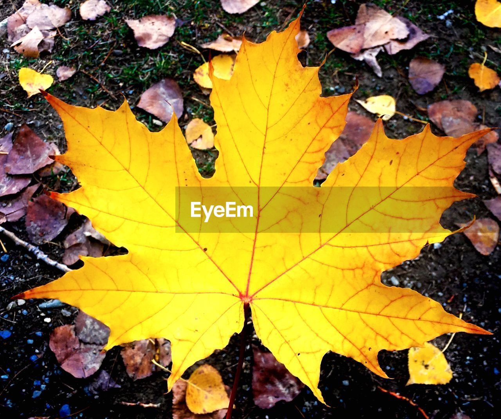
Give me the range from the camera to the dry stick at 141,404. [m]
0.467
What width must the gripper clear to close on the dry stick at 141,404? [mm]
3
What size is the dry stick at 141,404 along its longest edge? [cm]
3.3
